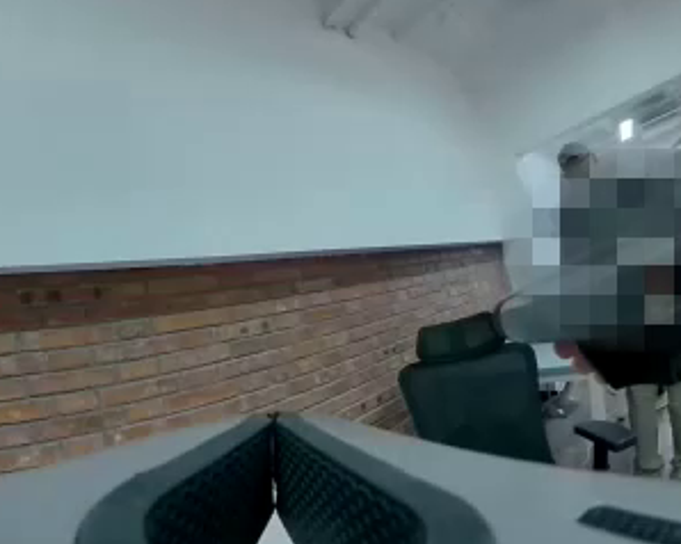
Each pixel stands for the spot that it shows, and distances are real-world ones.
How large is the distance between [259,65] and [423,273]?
4.472 feet

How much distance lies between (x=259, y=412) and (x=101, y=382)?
0.503m

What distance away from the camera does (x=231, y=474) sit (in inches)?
3.43

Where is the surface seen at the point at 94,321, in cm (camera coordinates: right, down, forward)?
(-64.5, 13.9, 76.6)

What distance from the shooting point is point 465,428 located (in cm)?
119.1

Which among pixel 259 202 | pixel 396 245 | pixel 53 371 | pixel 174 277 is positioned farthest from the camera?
pixel 396 245

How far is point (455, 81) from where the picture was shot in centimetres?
314.2

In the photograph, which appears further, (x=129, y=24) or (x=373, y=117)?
(x=373, y=117)

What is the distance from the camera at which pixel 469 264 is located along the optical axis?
2.439 meters

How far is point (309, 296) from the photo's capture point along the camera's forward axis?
1326mm

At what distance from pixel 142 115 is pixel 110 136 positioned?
13.0 centimetres

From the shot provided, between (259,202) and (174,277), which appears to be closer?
(174,277)

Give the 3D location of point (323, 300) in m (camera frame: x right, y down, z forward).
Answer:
(-0.066, 0.114, 1.369)

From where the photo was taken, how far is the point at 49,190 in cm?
62.8

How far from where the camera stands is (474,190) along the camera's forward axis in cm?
250.1

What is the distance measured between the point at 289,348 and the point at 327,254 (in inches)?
16.18

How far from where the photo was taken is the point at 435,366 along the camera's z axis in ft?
4.355

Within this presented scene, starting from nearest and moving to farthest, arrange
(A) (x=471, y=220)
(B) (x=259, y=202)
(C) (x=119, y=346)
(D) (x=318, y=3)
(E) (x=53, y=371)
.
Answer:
(E) (x=53, y=371)
(C) (x=119, y=346)
(B) (x=259, y=202)
(D) (x=318, y=3)
(A) (x=471, y=220)

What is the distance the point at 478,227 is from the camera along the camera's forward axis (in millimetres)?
2367

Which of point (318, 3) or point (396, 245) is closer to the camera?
point (396, 245)

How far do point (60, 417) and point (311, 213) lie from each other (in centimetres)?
102.0

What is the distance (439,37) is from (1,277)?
132.55 inches

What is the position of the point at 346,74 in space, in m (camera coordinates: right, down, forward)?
(0.060, -1.065, 1.713)
